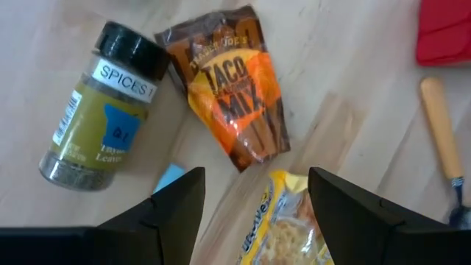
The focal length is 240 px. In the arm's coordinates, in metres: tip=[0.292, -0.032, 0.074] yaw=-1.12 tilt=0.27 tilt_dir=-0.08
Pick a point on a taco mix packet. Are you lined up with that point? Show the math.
Taco mix packet: pixel (235, 87)
Spot straight below the gripper: (242, 154)
Gap right in the image ≈ -0.002 m
Gap up in the image ≈ 0.046 m
Image right, in the arm's axes = (cos(yaw), sin(yaw)) = (cos(-1.12), sin(-1.12)) = (0.436, -0.900)
Image up, in the arm's axes = (-sin(yaw), cos(yaw)) = (0.900, 0.436)
Move = gap right * image right + gap up * image up = -0.002 * (0.436, -0.900) + 0.046 * (0.900, 0.436) = (0.041, 0.022) m
New position = tip + move = (0.292, -0.032) + (0.041, 0.022) = (0.333, -0.010) m
Length of the move = sqrt(0.041^2 + 0.022^2) = 0.047 m
Lined up (within 0.02 m)? 0.047 >= 0.02, so no
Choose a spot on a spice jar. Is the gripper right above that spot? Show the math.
Spice jar: pixel (98, 104)
Spot straight below the gripper: (242, 154)
Gap right in the image ≈ -0.085 m
Gap up in the image ≈ 0.033 m
Image right, in the arm's axes = (cos(yaw), sin(yaw)) = (cos(-1.12), sin(-1.12)) = (0.436, -0.900)
Image up, in the arm's axes = (-sin(yaw), cos(yaw)) = (0.900, 0.436)
Move = gap right * image right + gap up * image up = -0.085 * (0.436, -0.900) + 0.033 * (0.900, 0.436) = (-0.007, 0.091) m
New position = tip + move = (0.292, -0.032) + (-0.007, 0.091) = (0.285, 0.059) m
Length of the move = sqrt((-0.007)^2 + 0.091^2) = 0.091 m
Lined up (within 0.02 m)? 0.091 >= 0.02, so no
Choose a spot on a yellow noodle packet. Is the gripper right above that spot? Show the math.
Yellow noodle packet: pixel (283, 225)
Spot straight below the gripper: (242, 154)
Gap right in the image ≈ 0.032 m
Gap up in the image ≈ -0.056 m
Image right, in the arm's axes = (cos(yaw), sin(yaw)) = (cos(-1.12), sin(-1.12)) = (0.436, -0.900)
Image up, in the arm's axes = (-sin(yaw), cos(yaw)) = (0.900, 0.436)
Move = gap right * image right + gap up * image up = 0.032 * (0.436, -0.900) + (-0.056) * (0.900, 0.436) = (-0.036, -0.053) m
New position = tip + move = (0.292, -0.032) + (-0.036, -0.053) = (0.256, -0.085) m
Length of the move = sqrt((-0.036)^2 + (-0.053)^2) = 0.064 m
Lined up (within 0.02 m)? 0.064 >= 0.02, so no
